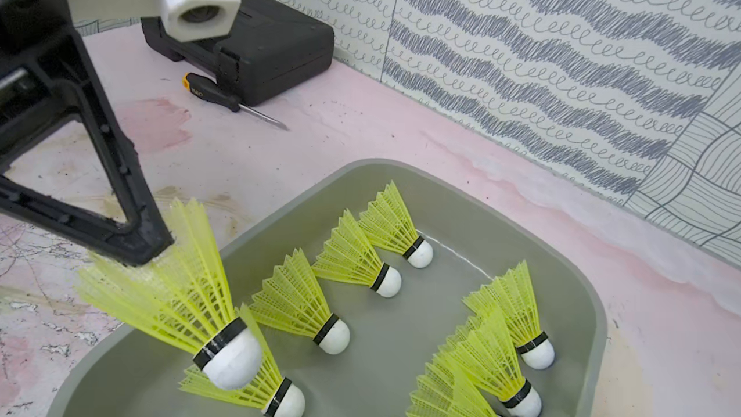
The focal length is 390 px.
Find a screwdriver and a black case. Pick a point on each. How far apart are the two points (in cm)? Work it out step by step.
Screwdriver: at (197, 84), depth ≈ 51.7 cm
Black case: at (274, 50), depth ≈ 52.2 cm
Offset across the image ≈ 11.1 cm
Depth offset = 52.2 − 51.7 = 0.5 cm
Straight-line distance = √(offset across the image² + depth offset²) = √(11.1² + 0.5²) = 11.1 cm
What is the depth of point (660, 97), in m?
0.46
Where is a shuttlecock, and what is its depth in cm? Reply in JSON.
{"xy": [290, 302], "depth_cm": 29.4}
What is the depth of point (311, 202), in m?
0.35
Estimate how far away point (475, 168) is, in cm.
52.0
